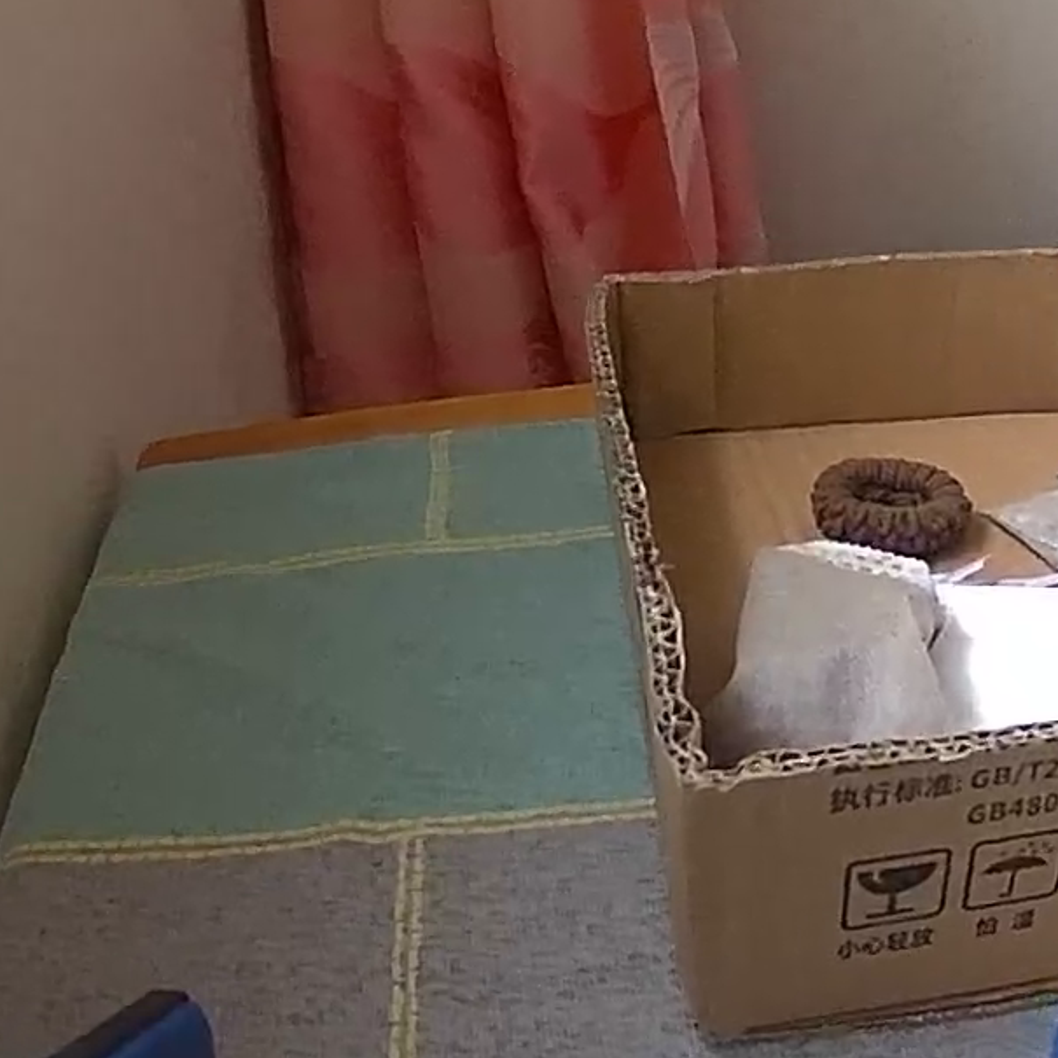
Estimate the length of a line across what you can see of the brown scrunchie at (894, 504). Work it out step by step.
Actual size ≈ 4.8 cm
Edges: (813, 484), (974, 525)
Size in the image = √((974 - 813)² + (525 - 484)²) = 166 px
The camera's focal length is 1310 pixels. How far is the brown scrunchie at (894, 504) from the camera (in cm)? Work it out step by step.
Distance = focal length × actual size / size in the image = 1310 × 4.8 / 166 = 37.9 cm
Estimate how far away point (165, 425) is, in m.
0.534
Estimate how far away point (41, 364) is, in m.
0.397
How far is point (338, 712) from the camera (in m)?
0.349
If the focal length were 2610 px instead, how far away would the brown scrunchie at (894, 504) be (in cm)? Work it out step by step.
Distance = focal length × actual size / size in the image = 2610 × 4.8 / 166 = 75.5 cm
